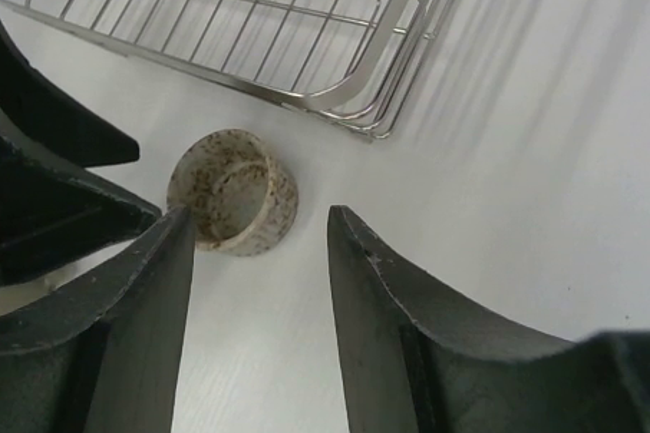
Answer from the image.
Operator: Where does the speckled cup at (x=231, y=179) sit, left or right, with respect to the gripper? Reply in plain English.
Robot: Relative to the gripper, the speckled cup at (x=231, y=179) is on the left.
Operator: how far forward along the tool axis is the speckled cup at (x=231, y=179) relative to the finger tips
Reply in plain English.
Robot: Looking down the gripper's axis, the fingertips are behind the speckled cup at (x=231, y=179) by 13.2 cm.
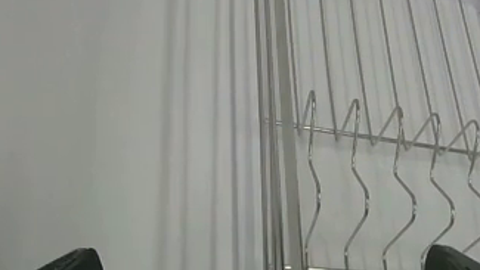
Operator: Where does the rack at (x=432, y=98) sit, left or right, with respect to the gripper? Reply in plain English.
Robot: Relative to the gripper, the rack at (x=432, y=98) is on the right.
Operator: how far forward along the tool axis is the rack at (x=432, y=98) relative to the finger tips
Reply in plain English.
Robot: Looking down the gripper's axis, the fingertips are behind the rack at (x=432, y=98) by 31.2 cm.
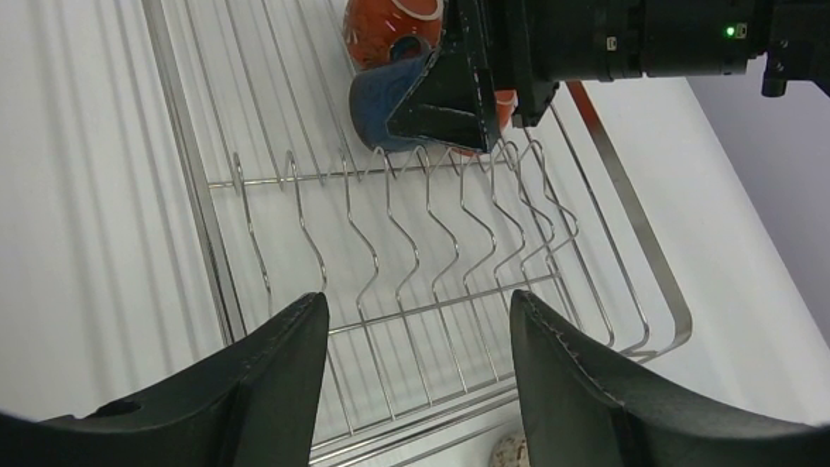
Operator: Where does the dark blue cup at (x=380, y=89) sit, left or right, with respect to the gripper? Reply in plain English.
Robot: Relative to the gripper, the dark blue cup at (x=380, y=89) is on the left.
Operator: how far forward along the tool axis is the dark blue cup at (x=380, y=89) relative to the finger tips
Reply in plain English.
Robot: Looking down the gripper's axis, the fingertips are behind the dark blue cup at (x=380, y=89) by 23.2 cm.
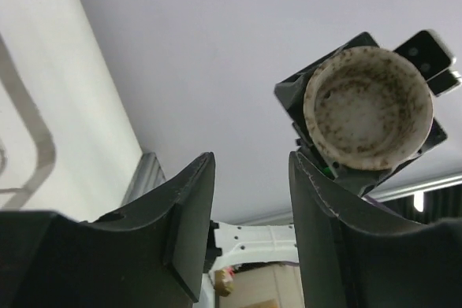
Operator: Where does the beige cup at (x=369, y=111) sit, left or right, with respect to the gripper? Reply in plain English.
Robot: Relative to the gripper, the beige cup at (x=369, y=111) is on the right.
Operator: how far forward along the tool axis is the beige cup at (x=369, y=111) relative to the finger tips
Reply in plain English.
Robot: Looking down the gripper's axis, the fingertips are behind the beige cup at (x=369, y=111) by 5.4 cm.
